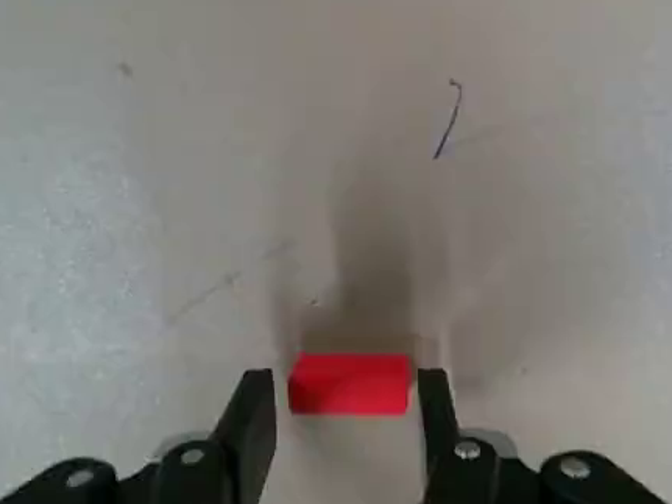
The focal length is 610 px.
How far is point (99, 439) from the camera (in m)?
0.178
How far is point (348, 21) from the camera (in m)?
0.148
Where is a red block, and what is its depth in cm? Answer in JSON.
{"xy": [326, 384], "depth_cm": 15.3}
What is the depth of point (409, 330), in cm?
16.3
